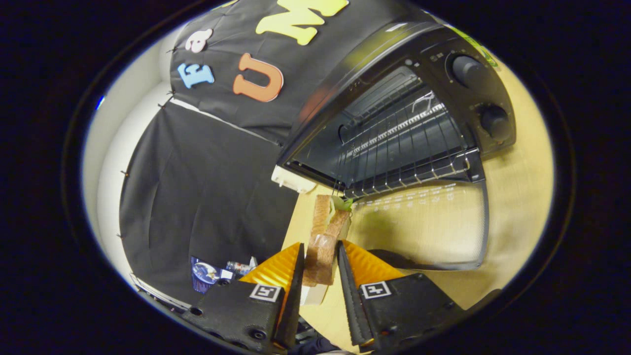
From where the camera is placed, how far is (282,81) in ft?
1.888

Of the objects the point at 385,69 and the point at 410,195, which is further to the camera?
the point at 410,195

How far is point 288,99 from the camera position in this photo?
67.1 centimetres

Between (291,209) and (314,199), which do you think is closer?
(314,199)

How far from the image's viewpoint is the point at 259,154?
1.012 meters

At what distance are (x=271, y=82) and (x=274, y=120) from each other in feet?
0.888

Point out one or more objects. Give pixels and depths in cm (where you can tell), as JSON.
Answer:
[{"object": "black toaster oven", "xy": [394, 114]}, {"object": "sandwich", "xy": [323, 236], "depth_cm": 13.1}, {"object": "wire rack", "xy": [400, 148]}, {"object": "wooden table", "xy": [517, 182]}]

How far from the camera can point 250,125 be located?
0.930 meters

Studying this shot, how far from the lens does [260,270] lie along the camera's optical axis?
0.089 meters

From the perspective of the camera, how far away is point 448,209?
6.39 inches

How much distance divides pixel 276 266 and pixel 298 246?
0.127ft

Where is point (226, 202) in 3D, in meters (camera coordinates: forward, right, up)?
(0.922, -0.604, -0.140)

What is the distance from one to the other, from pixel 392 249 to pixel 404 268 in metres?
0.047

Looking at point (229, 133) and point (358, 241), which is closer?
point (358, 241)

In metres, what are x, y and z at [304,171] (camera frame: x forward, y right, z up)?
(0.276, -0.026, 0.025)

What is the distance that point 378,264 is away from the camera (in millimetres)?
93

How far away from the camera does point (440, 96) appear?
7.8 centimetres

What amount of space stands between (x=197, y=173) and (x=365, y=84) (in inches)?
45.38
